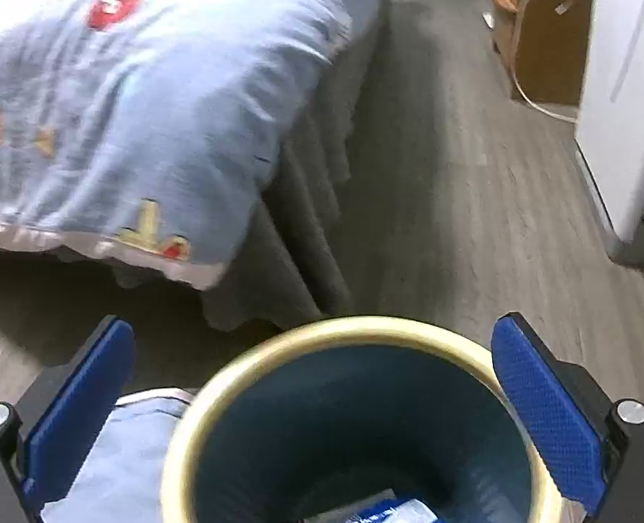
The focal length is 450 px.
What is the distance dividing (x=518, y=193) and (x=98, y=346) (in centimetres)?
90.8

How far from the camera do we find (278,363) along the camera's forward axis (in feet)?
1.11

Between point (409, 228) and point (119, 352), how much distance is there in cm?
75.3

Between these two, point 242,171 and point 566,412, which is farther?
point 242,171

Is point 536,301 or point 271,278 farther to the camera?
point 536,301

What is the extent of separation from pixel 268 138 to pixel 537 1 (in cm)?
103.7

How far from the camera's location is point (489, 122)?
3.534 feet

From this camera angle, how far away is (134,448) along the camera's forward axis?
1.001 feet

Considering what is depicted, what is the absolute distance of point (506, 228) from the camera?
0.79 metres

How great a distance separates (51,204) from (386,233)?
22.61 inches

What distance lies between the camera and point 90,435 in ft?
0.27

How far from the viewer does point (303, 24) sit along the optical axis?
315 millimetres

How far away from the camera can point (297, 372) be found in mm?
350

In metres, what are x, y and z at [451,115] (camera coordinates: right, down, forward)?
(0.353, -0.385, 1.116)

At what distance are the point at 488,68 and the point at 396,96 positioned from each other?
42.1 cm

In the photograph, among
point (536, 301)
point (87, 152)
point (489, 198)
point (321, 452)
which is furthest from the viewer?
point (489, 198)

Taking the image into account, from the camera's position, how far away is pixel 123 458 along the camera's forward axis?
29.8 centimetres

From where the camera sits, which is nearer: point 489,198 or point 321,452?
point 321,452

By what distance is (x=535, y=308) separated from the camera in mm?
655

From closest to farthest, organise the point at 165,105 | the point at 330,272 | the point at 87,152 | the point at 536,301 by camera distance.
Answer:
the point at 165,105
the point at 87,152
the point at 330,272
the point at 536,301

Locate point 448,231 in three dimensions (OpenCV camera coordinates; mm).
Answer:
(236, -53, 806)

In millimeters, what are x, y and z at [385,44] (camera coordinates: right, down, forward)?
(253, -839, 1578)

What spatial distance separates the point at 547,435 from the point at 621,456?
23 mm
